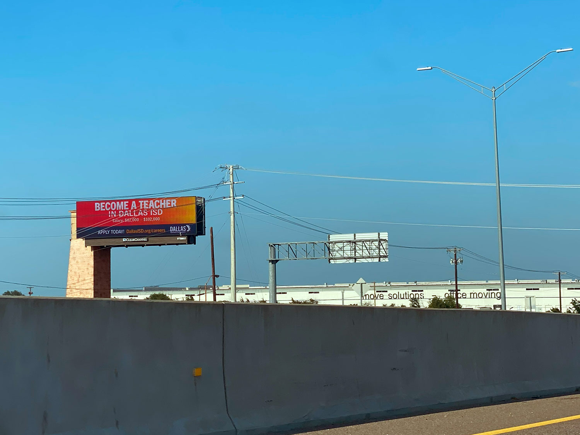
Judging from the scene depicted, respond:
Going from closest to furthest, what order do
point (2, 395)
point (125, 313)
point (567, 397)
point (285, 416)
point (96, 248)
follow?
point (2, 395) → point (125, 313) → point (285, 416) → point (567, 397) → point (96, 248)

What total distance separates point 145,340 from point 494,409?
592 centimetres

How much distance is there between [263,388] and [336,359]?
1391mm

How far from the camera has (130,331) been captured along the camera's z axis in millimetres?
7457

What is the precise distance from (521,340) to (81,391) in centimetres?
839

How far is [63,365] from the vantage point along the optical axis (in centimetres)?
682

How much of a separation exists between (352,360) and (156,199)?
222 ft

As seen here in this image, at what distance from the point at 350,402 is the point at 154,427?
3.20 metres

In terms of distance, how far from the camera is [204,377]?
26.5 feet

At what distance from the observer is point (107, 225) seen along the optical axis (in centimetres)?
7688

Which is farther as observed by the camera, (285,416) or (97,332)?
(285,416)

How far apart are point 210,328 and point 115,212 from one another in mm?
71527

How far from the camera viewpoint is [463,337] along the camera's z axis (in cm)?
1149

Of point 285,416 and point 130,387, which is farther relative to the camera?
point 285,416

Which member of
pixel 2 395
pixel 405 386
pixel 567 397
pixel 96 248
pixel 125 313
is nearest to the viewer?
pixel 2 395

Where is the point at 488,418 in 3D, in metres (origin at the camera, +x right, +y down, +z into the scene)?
(2.83, 2.86, 9.86)

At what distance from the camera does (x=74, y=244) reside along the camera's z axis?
255 feet

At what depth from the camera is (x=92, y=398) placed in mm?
6980

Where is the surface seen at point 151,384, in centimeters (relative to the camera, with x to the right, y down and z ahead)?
(-151, 182, 754)

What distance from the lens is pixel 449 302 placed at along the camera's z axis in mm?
78000

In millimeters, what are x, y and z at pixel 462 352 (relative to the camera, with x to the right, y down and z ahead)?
(2846, 2231, 11414)

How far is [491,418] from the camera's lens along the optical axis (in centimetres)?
980

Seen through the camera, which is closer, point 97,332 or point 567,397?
point 97,332
